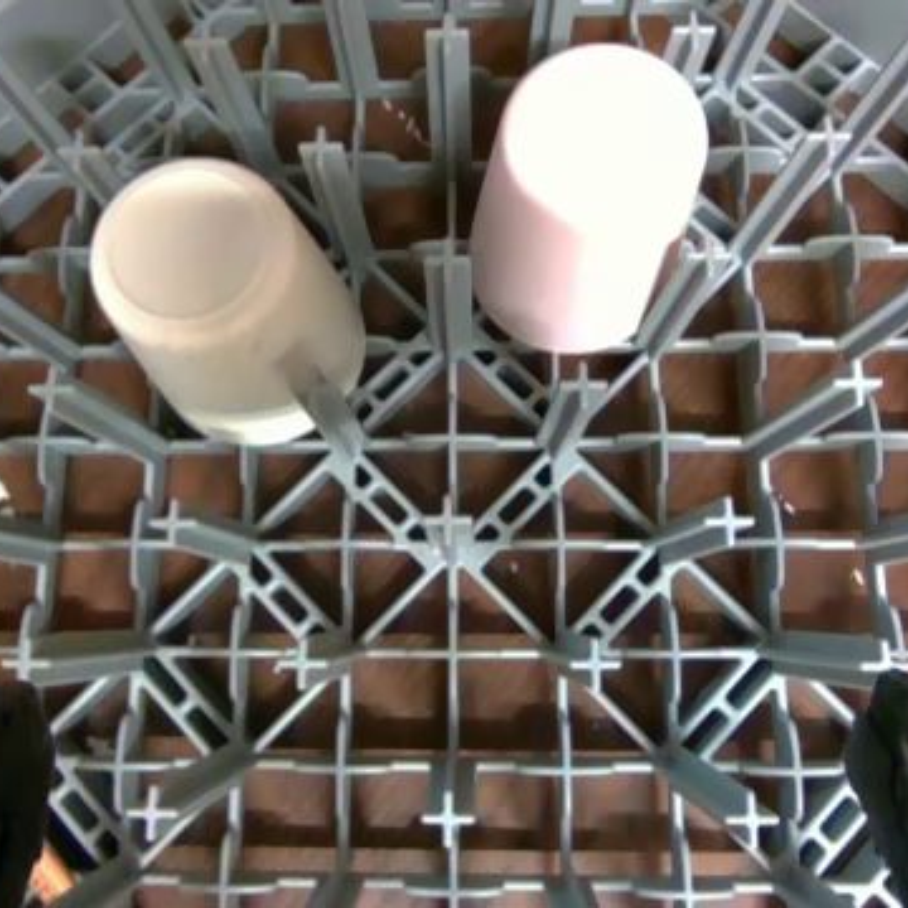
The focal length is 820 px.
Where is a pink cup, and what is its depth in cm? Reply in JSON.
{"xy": [581, 195], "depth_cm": 22.0}
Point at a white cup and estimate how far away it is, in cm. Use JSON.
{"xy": [225, 298], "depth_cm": 21.8}
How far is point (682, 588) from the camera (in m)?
0.30
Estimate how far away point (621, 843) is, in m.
0.28
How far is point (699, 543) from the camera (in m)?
0.25
